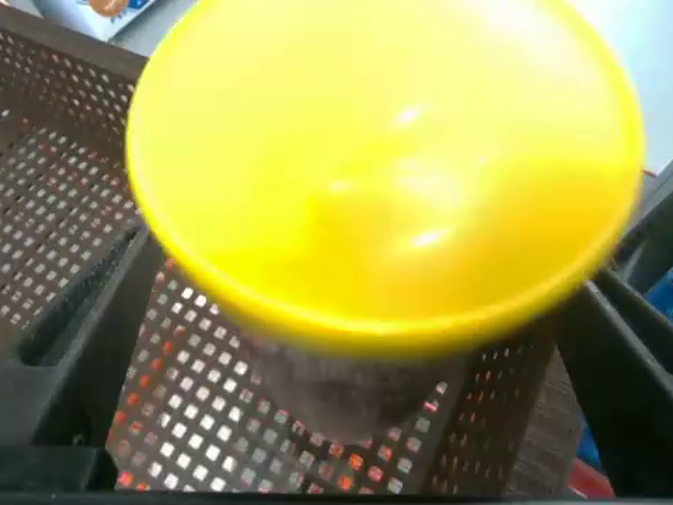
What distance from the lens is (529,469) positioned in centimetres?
16.9

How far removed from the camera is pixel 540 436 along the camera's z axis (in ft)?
0.569

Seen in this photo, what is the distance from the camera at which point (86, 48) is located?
0.921 ft

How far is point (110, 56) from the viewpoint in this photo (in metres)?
0.280
